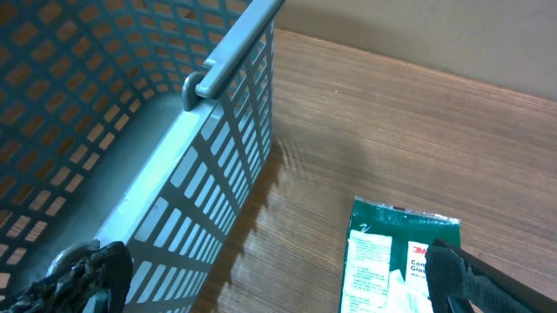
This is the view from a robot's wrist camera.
Give the lateral move that would center the gripper on the basket seen at [130, 130]. Answer in centimetres. Count right as positive.
=> -23.8
